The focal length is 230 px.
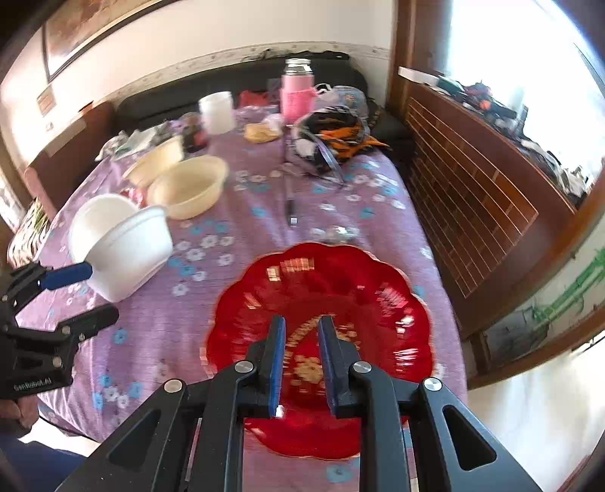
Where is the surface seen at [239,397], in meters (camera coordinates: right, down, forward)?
(-0.019, 0.044, 0.065)

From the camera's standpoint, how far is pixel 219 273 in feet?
0.92

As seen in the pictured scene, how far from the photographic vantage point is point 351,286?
244mm

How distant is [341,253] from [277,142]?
361 millimetres

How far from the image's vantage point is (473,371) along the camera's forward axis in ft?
2.60

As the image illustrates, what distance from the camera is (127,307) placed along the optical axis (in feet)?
0.82

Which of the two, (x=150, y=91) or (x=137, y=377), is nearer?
(x=137, y=377)

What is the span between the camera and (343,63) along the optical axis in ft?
3.65

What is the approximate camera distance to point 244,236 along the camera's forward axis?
31.2 centimetres

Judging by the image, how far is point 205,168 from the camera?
1.234 ft

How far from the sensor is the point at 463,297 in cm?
83.2

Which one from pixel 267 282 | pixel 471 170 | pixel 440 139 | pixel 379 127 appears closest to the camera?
pixel 267 282

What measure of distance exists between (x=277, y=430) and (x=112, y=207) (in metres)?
0.36

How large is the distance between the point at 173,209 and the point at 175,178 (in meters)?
0.12

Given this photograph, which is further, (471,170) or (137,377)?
(471,170)

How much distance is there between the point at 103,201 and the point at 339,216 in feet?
1.19

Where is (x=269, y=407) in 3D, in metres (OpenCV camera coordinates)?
(-0.010, 0.047, 0.064)

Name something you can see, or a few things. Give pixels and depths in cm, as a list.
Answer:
- brick-patterned wooden partition [465, 189]: 70.9 cm
- red scalloped plate [321, 280]: 24.8 cm
